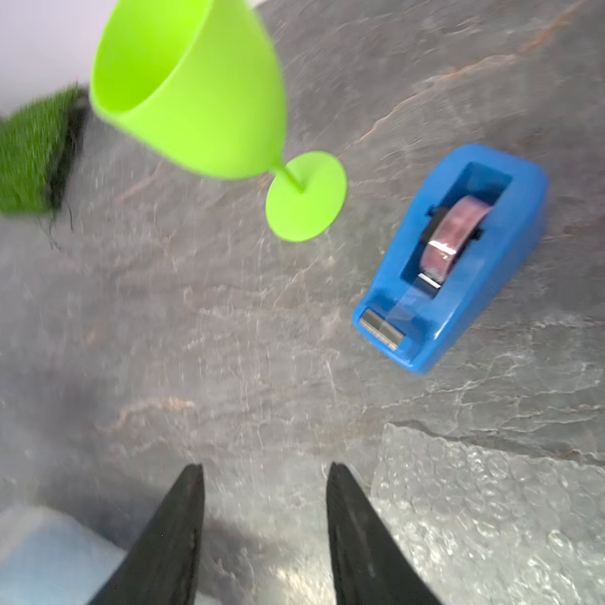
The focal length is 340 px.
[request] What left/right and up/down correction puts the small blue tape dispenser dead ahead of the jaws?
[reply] Move 10.2cm to the right and 4.1cm up to align with the small blue tape dispenser.
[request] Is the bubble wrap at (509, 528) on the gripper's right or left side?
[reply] Right, I think.
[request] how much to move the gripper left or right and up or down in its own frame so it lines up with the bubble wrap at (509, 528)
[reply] The alignment correction needed for the bubble wrap at (509, 528) in the tool frame is 12.6cm to the right and 8.9cm down.
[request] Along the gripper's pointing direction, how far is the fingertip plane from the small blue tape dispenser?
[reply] About 10.0cm.
